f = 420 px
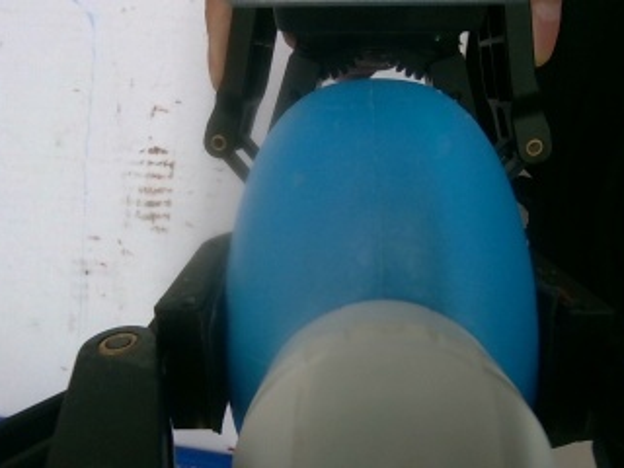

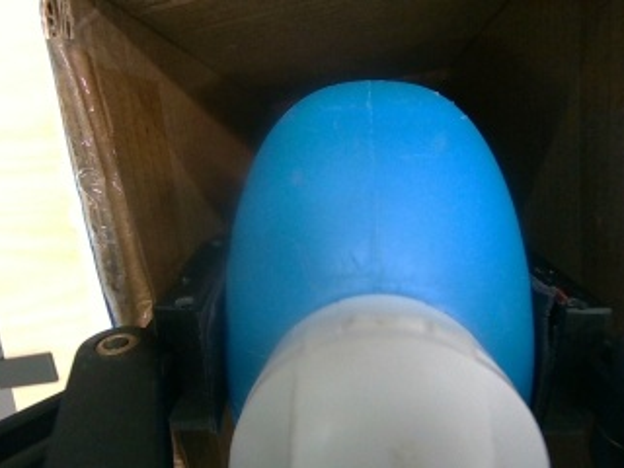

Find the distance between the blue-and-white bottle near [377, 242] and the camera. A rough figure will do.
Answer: 7 centimeters.
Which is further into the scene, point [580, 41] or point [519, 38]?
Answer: Point [519, 38].
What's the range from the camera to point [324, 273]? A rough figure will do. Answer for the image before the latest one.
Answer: 7 centimeters.
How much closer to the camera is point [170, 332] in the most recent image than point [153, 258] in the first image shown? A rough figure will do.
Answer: 30 centimeters.
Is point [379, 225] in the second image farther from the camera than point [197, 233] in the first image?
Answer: No.
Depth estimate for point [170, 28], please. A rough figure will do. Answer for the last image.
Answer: 8 centimeters.
